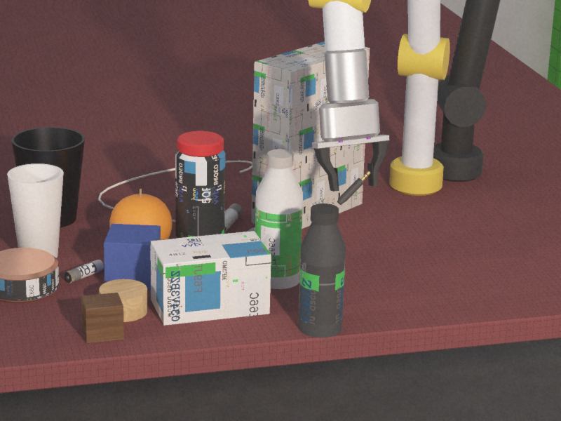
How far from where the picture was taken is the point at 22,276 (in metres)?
1.67

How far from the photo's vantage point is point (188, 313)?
5.403 feet

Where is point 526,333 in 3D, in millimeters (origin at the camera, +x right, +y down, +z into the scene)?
(279, 139, 1690)

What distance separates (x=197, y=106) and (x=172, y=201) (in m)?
0.40

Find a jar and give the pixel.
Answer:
(200, 184)

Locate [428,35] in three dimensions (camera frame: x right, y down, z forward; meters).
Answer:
(0.192, -0.227, 1.940)

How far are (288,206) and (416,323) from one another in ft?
0.64

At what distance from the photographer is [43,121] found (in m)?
2.27

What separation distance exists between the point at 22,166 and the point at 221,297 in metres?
0.32

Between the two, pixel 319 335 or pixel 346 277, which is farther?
pixel 346 277

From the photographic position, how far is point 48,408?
2968 millimetres

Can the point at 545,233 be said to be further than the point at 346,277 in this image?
Yes

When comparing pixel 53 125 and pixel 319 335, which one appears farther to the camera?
pixel 53 125

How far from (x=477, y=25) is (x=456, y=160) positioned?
189 millimetres

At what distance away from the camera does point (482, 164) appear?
6.865 ft

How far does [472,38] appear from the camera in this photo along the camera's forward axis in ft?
6.61

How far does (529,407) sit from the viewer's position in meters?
3.02

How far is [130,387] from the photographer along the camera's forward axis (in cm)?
305.6
